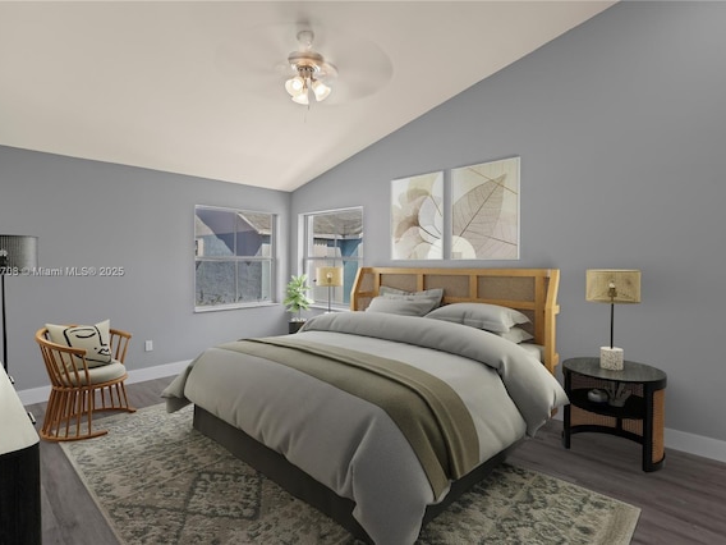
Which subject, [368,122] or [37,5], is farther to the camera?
[368,122]

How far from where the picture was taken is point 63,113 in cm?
334

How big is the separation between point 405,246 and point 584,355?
1.99 meters

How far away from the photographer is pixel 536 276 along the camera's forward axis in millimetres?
3387

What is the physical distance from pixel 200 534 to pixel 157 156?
357 centimetres

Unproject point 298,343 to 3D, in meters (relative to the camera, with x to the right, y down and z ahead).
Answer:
(-0.44, 0.48, 2.85)

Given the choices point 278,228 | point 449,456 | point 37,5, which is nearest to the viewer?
point 449,456

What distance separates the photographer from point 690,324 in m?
2.76

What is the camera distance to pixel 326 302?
558cm

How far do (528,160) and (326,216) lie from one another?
109 inches

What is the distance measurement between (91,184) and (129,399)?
208 centimetres

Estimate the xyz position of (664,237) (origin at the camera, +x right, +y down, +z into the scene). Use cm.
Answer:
(208, -24, 285)

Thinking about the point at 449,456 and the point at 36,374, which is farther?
the point at 36,374

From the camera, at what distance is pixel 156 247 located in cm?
453

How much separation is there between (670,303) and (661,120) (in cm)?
126

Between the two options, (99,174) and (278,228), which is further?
(278,228)

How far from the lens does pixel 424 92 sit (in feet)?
12.6

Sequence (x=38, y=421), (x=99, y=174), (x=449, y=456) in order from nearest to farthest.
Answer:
(x=449, y=456), (x=38, y=421), (x=99, y=174)

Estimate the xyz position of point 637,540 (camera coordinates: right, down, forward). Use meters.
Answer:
(1.25, 1.22, 1.88)

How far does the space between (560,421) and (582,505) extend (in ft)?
4.16

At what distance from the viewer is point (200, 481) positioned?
7.82ft

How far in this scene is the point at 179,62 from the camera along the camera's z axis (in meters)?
3.00

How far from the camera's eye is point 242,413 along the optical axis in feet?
7.85
